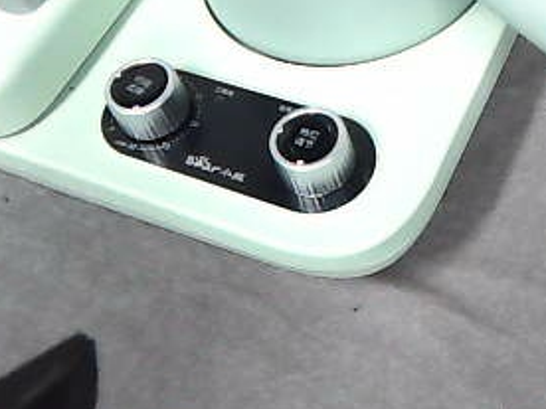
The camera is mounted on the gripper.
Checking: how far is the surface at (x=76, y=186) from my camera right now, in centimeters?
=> 42.0
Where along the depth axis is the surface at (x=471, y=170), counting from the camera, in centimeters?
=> 42.1
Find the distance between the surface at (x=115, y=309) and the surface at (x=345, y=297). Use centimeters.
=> 10.9
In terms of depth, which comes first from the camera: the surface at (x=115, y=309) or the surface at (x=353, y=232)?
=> surface at (x=353, y=232)
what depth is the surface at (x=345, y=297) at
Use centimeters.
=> 40.4
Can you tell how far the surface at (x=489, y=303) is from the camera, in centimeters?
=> 38.5
